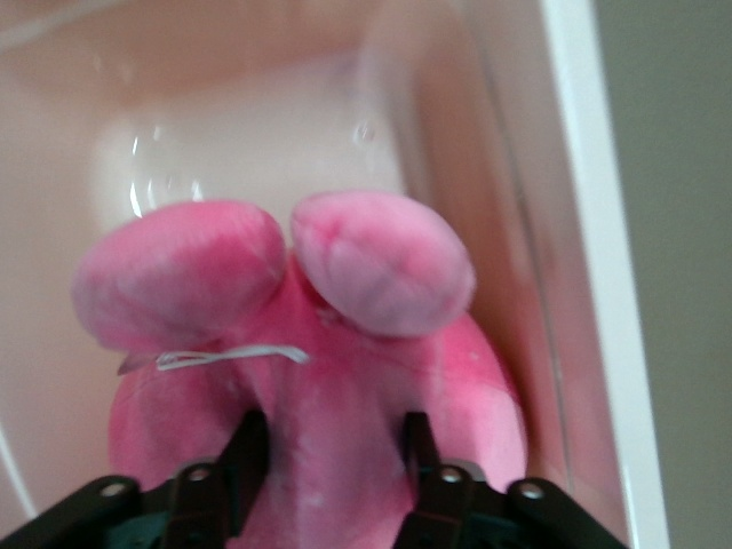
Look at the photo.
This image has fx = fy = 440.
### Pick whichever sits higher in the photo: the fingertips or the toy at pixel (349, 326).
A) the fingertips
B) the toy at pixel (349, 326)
B

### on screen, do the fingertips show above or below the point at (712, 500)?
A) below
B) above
B

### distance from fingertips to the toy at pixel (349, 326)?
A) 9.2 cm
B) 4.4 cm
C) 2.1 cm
B

